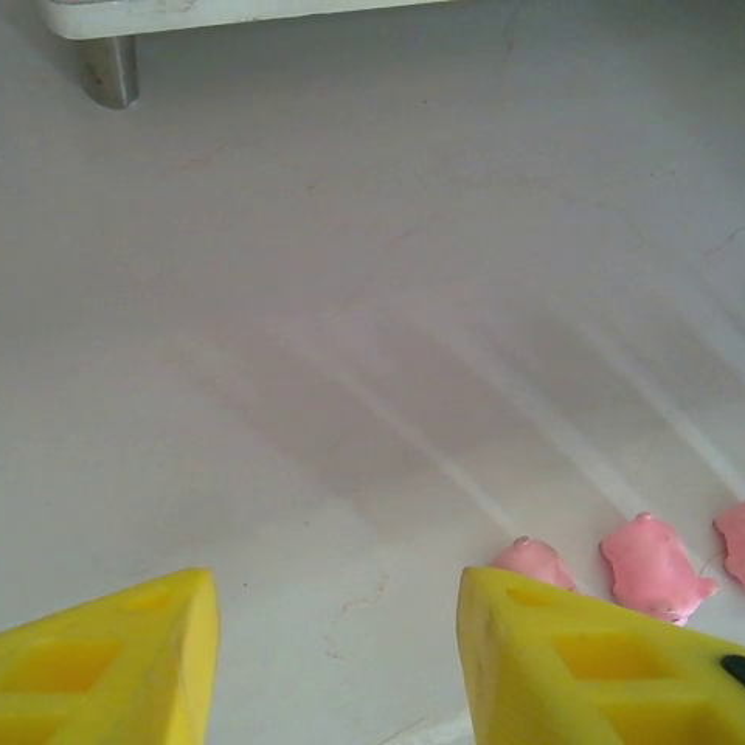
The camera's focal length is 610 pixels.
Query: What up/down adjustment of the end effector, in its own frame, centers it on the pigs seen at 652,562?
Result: down by 10.2 cm
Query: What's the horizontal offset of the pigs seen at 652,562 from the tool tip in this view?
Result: right by 12.8 cm
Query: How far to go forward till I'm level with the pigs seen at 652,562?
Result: 11.7 cm
